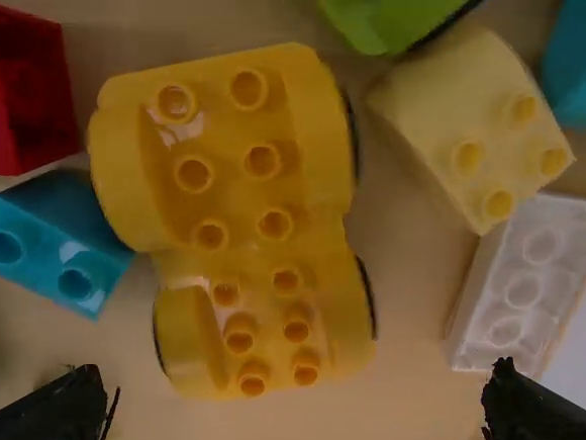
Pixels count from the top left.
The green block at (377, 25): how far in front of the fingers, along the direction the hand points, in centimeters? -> 2.9
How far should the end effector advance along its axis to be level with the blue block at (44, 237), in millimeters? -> 12
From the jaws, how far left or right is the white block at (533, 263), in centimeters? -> right 7.6
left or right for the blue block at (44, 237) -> left
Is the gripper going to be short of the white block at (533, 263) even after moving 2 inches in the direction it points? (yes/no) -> no
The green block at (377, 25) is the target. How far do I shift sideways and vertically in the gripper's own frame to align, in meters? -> right 0.018, then up 0.078
